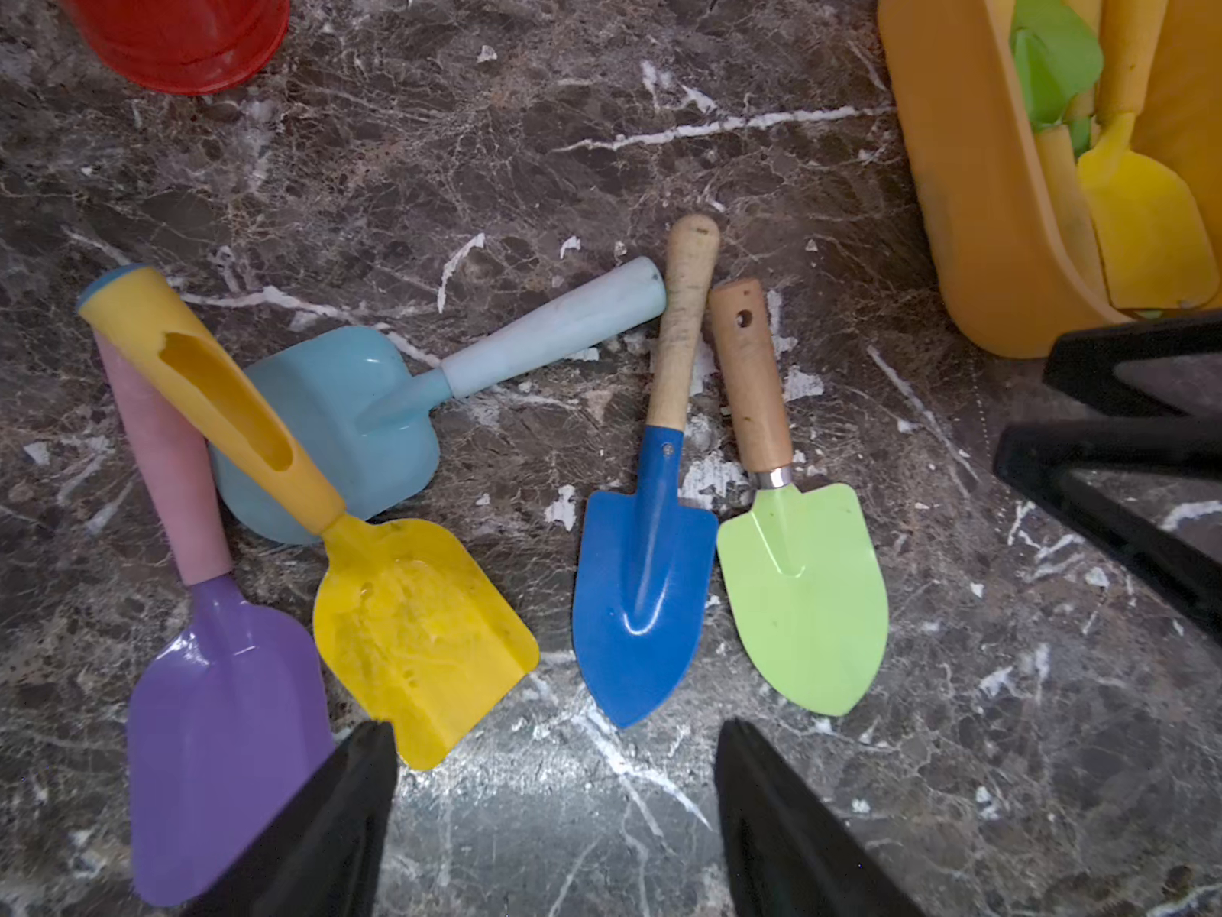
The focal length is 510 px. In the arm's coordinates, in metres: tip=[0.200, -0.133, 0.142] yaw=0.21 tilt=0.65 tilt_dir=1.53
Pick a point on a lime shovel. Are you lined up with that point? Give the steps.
Lime shovel: at (797, 558)
Spot straight below the gripper: (497, 632)
Error right in the image: about 0.141 m
Error up in the image: about 0.028 m
Image right, in the arm's axes = (cos(yaw), sin(yaw)) = (cos(0.21), sin(0.21)) = (0.978, 0.208)
Image up, in the arm's axes = (-sin(yaw), cos(yaw)) = (-0.208, 0.978)
Move = error right * image right + error up * image up = 0.141 * (0.978, 0.208) + 0.028 * (-0.208, 0.978) = (0.132, 0.057) m
Goal = tip + move = (0.200, -0.133) + (0.132, 0.057) = (0.332, -0.076) m
Distance to move = sqrt(0.132^2 + 0.057^2) = 0.144 m
Lined up (within 0.02 m)? 0.144 >= 0.02, so no
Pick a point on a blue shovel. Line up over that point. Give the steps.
Blue shovel: at (644, 568)
Spot straight below the gripper: (497, 632)
Error right in the image: about 0.066 m
Error up in the image: about 0.025 m
Image right, in the arm's axes = (cos(yaw), sin(yaw)) = (cos(0.21), sin(0.21)) = (0.978, 0.208)
Image up, in the arm's axes = (-sin(yaw), cos(yaw)) = (-0.208, 0.978)
Move = error right * image right + error up * image up = 0.066 * (0.978, 0.208) + 0.025 * (-0.208, 0.978) = (0.059, 0.038) m
Goal = tip + move = (0.200, -0.133) + (0.059, 0.038) = (0.259, -0.095) m
Distance to move = sqrt(0.059^2 + 0.038^2) = 0.070 m
Lined up already (within 0.02 m)? 0.070 >= 0.02, so no
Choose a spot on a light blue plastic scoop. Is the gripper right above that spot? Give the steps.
Light blue plastic scoop: at (339, 387)
Spot straight below the gripper: (497, 632)
Error right in the image: about -0.068 m
Error up in the image: about 0.096 m
Image right, in the arm's axes = (cos(yaw), sin(yaw)) = (cos(0.21), sin(0.21)) = (0.978, 0.208)
Image up, in the arm's axes = (-sin(yaw), cos(yaw)) = (-0.208, 0.978)
Move = error right * image right + error up * image up = -0.068 * (0.978, 0.208) + 0.096 * (-0.208, 0.978) = (-0.086, 0.080) m
Goal = tip + move = (0.200, -0.133) + (-0.086, 0.080) = (0.114, -0.053) m
Distance to move = sqrt((-0.086)^2 + 0.080^2) = 0.117 m
Lined up (within 0.02 m)? 0.117 >= 0.02, so no
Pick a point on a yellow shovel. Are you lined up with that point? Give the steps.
Yellow shovel: at (426, 644)
Spot straight below the gripper: (497, 632)
Error right in the image: about -0.030 m
Error up in the image: about -0.005 m
Image right, in the arm's axes = (cos(yaw), sin(yaw)) = (cos(0.21), sin(0.21)) = (0.978, 0.208)
Image up, in the arm's axes = (-sin(yaw), cos(yaw)) = (-0.208, 0.978)
Move = error right * image right + error up * image up = -0.030 * (0.978, 0.208) + (-0.005) * (-0.208, 0.978) = (-0.028, -0.011) m
Goal = tip + move = (0.200, -0.133) + (-0.028, -0.011) = (0.172, -0.144) m
Distance to move = sqrt((-0.028)^2 + (-0.011)^2) = 0.030 m
Lined up (within 0.02 m)? 0.030 >= 0.02, so no
